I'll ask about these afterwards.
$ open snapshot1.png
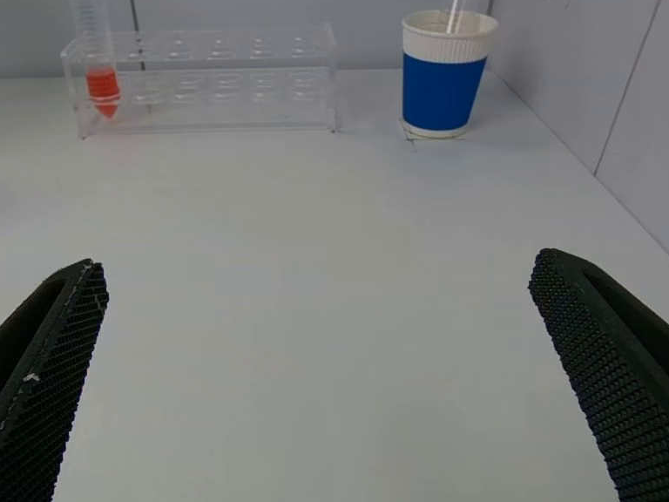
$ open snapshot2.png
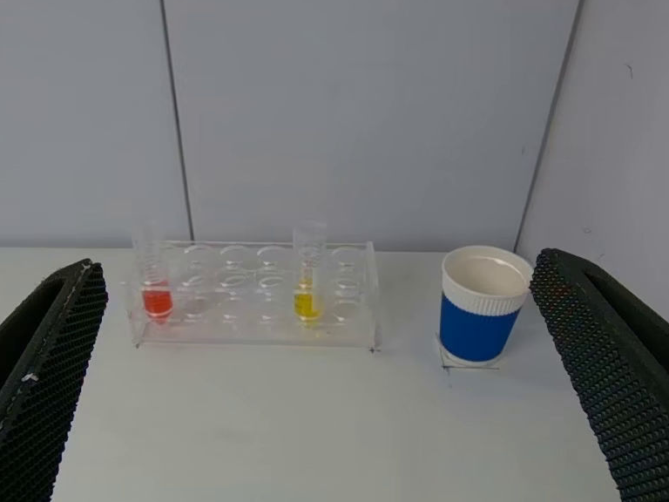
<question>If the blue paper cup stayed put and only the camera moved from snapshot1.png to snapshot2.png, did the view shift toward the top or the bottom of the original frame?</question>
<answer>The top.</answer>
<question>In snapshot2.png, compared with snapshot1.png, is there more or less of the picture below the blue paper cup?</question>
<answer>Less.</answer>
